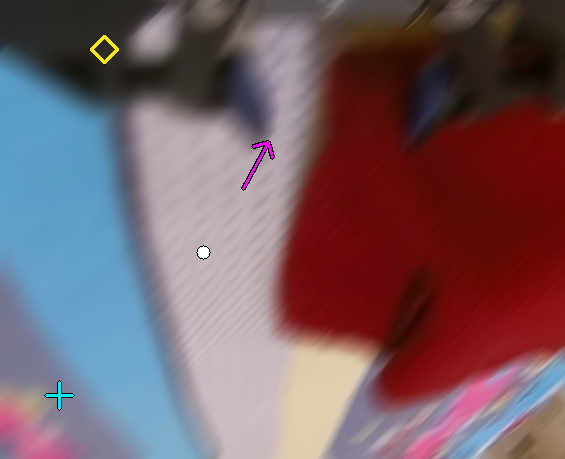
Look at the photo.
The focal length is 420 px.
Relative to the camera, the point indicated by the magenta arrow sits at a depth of 222 mm.
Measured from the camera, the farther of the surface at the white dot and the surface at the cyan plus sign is the surface at the cyan plus sign.
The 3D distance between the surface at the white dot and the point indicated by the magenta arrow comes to 89 mm.
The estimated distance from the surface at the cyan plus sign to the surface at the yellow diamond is 438 mm.
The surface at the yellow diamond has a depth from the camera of 67 mm.
